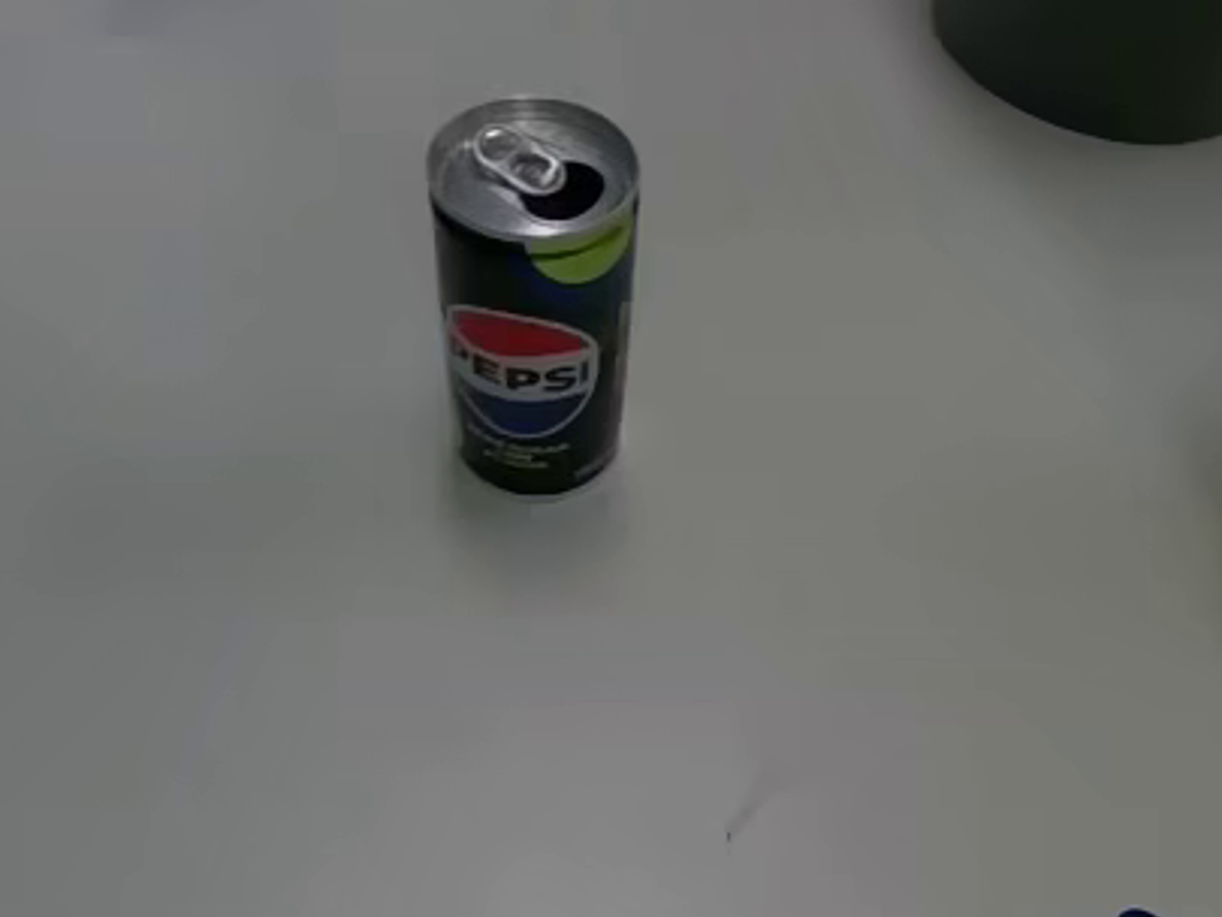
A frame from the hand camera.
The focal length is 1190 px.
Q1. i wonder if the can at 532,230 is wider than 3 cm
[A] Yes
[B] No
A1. A

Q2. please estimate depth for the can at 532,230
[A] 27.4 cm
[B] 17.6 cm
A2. A

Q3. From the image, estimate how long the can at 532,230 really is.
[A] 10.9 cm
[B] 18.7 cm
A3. A

